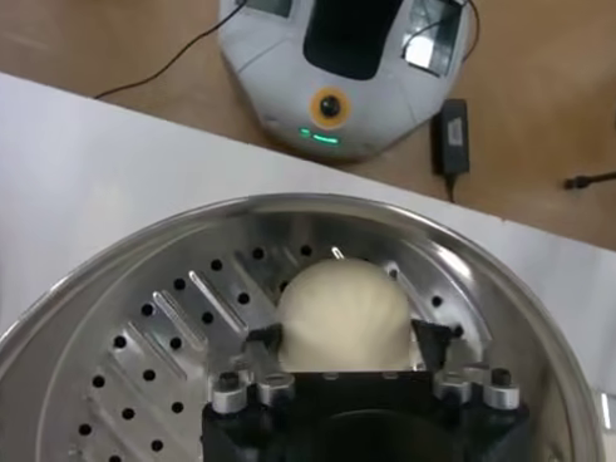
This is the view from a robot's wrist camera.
In the actual world, pixel x=4, y=139 is how far from pixel x=354, y=202? Measure in centimeters. Reply in plain English.
~34.2 centimeters
Work out how far the baozi is from the camera's viewpoint. Measure in centimeters. Reply in plain English. Answer missing if you can't see it.
About 21.8 centimeters from the camera.
Which one is deeper in the image, pixel x=489, y=240 or the perforated tray @ x=167, y=332? Reply in plain English. Answer missing if you can't see it.
Pixel x=489, y=240 is more distant.
